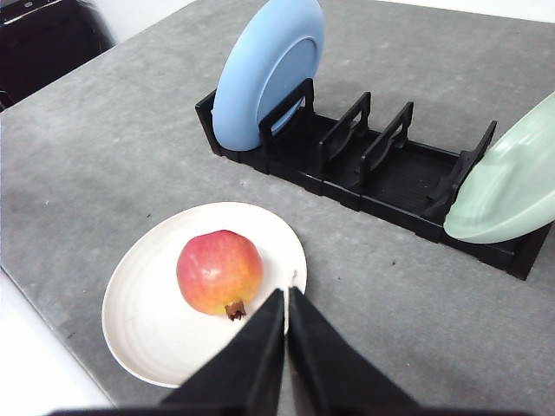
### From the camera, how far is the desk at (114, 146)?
60.7 centimetres

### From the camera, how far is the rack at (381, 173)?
46.4 centimetres

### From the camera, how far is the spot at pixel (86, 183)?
55.8 centimetres

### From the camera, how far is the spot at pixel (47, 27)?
143.0 centimetres

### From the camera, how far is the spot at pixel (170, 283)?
41.3 centimetres

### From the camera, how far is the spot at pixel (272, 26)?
38.4 centimetres

